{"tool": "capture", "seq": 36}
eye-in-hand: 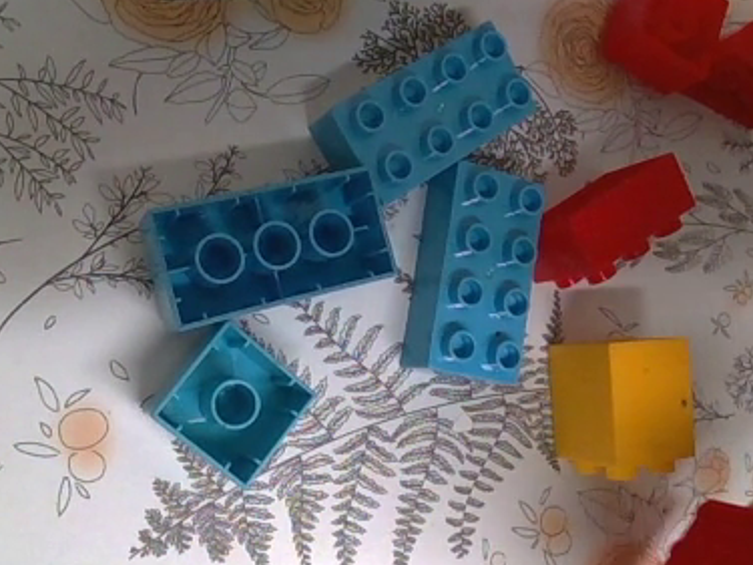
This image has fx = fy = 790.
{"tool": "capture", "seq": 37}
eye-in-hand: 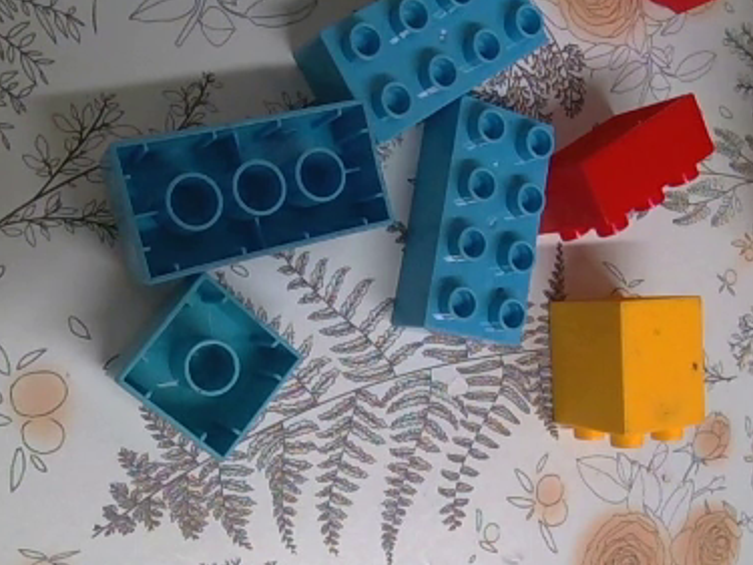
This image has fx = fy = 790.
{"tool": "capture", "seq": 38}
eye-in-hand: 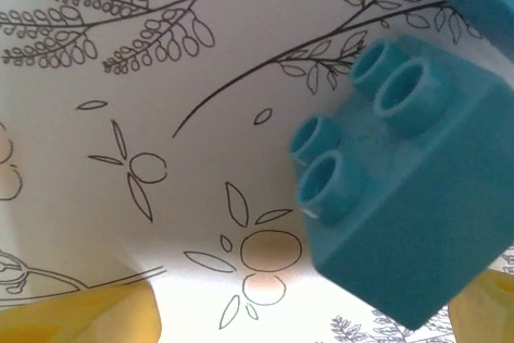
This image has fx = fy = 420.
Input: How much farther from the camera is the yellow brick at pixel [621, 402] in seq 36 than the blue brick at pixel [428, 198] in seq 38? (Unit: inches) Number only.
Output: 7.4
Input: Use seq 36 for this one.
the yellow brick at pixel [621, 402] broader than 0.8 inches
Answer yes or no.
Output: Yes.
